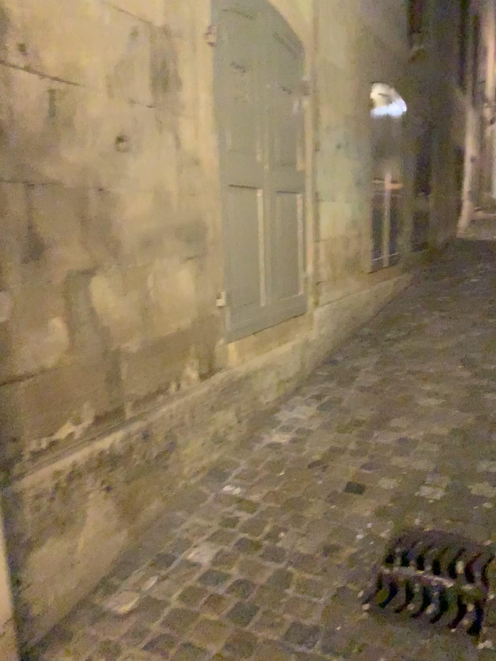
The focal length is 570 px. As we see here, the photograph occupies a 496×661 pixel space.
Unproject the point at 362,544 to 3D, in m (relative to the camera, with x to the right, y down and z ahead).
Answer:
(0.44, 0.82, 2.20)

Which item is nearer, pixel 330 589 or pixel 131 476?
pixel 330 589

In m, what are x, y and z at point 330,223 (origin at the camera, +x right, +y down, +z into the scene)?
(0.61, -0.79, 4.22)

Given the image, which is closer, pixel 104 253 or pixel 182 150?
pixel 104 253

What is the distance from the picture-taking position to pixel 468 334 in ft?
15.1

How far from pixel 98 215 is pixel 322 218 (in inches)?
92.5

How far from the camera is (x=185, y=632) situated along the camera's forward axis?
5.88 feet

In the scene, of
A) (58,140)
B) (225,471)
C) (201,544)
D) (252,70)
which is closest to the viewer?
(58,140)

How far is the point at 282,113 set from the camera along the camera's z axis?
3.31 meters

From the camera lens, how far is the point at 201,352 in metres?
2.66

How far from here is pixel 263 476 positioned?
2663mm

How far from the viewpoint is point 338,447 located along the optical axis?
115 inches

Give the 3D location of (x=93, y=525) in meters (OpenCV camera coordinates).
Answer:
(-0.55, 0.69, 2.03)

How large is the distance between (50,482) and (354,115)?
12.6ft

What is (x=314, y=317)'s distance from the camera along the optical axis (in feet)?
13.0

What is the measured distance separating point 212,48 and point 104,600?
2.32 m

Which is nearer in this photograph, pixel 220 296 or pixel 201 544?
pixel 201 544

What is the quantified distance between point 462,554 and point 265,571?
74 cm

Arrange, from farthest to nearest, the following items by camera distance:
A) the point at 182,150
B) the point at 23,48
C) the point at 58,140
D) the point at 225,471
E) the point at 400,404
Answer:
the point at 400,404
the point at 225,471
the point at 182,150
the point at 58,140
the point at 23,48

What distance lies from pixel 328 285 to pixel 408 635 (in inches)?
111

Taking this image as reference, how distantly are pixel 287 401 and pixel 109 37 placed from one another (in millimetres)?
2223

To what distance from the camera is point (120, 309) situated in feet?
7.00

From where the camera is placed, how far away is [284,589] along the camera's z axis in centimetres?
196
